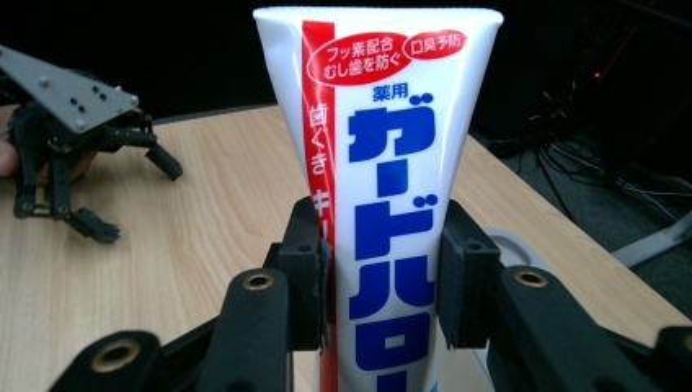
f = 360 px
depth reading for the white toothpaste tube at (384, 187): 7.8 centimetres
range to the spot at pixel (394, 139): 7.5 centimetres
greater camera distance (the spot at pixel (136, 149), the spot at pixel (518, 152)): the spot at pixel (518, 152)
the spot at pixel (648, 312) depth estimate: 34.5 centimetres
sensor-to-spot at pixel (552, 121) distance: 165.3 centimetres
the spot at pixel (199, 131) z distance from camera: 45.5 centimetres
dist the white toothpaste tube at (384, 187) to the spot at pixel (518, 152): 175.0 centimetres
